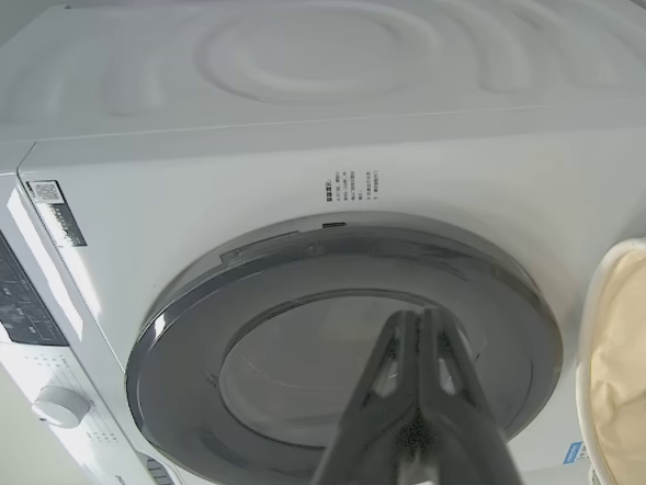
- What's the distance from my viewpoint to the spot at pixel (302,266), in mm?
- Its depth is about 483 mm.
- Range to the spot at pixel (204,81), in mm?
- Roughly 557 mm from the viewpoint.
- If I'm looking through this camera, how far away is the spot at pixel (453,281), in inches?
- Its depth is about 19.8 in.
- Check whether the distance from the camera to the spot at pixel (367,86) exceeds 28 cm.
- Yes.
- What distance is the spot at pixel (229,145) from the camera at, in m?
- About 0.464 m from the camera.
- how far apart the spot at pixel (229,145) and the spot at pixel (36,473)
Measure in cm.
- Roughly 211.6 cm.
